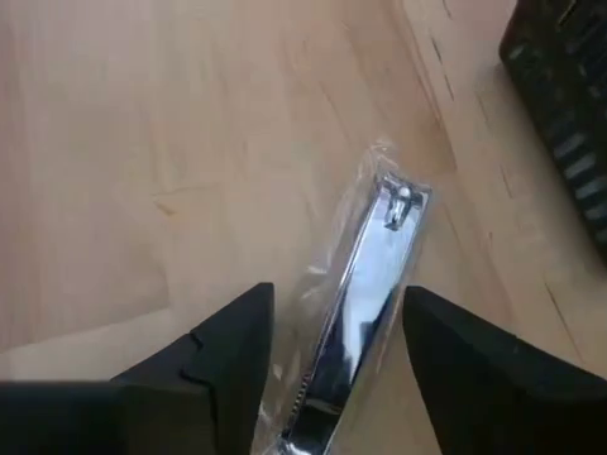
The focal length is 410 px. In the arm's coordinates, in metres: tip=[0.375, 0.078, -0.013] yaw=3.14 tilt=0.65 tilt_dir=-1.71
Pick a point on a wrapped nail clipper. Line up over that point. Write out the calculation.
Wrapped nail clipper: at (363, 303)
Going straight down, the gripper lands at: (347, 299)
Offset right in the picture ≈ 0.004 m
Offset up in the picture ≈ -0.001 m
Picture right, in the arm's axes = (cos(yaw), sin(yaw)) = (cos(3.14), sin(3.14)) = (-1.000, 0.002)
Picture up, in the arm's axes = (-sin(yaw), cos(yaw)) = (-0.002, -1.000)
Move = offset right · picture right + offset up · picture up = 0.004 · (-1.000, 0.002) + (-0.001) · (-0.002, -1.000) = (-0.004, 0.001) m
Target = tip + move = (0.375, 0.078) + (-0.004, 0.001) = (0.371, 0.079) m
Length of the move = √((-0.004)² + 0.001²) = 0.004 m
Lined up before the move (within 0.02 m)? 0.004 < 0.02, so yes
